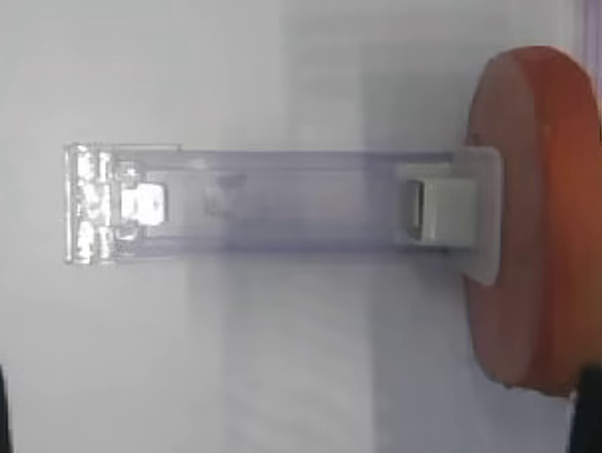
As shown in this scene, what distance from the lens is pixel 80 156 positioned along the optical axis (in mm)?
314

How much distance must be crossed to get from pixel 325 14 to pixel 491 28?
55mm

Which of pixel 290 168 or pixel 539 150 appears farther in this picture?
pixel 290 168

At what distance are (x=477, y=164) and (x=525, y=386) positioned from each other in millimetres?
65

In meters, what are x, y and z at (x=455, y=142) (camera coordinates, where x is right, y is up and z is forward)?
(0.051, 0.028, 0.322)

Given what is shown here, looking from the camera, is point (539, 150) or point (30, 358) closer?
point (539, 150)

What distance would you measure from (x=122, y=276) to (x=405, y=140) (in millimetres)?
103

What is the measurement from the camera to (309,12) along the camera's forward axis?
31.4 cm

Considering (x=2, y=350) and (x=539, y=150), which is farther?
(x=2, y=350)

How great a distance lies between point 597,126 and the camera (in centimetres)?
23.1

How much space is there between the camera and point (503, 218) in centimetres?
26.4

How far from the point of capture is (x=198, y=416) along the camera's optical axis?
0.33 m

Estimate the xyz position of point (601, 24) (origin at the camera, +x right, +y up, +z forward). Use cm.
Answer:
(9.8, 6.6, 32.1)

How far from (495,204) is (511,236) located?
1.3 centimetres

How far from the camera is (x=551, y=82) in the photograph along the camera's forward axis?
238 mm

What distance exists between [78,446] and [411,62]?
0.17 meters

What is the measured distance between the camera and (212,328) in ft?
1.06

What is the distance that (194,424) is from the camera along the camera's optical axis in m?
0.33

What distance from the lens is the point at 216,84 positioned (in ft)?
1.03

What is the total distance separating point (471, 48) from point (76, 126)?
0.431 feet

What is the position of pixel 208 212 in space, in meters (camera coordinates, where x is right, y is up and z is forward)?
(-0.030, 0.005, 0.318)
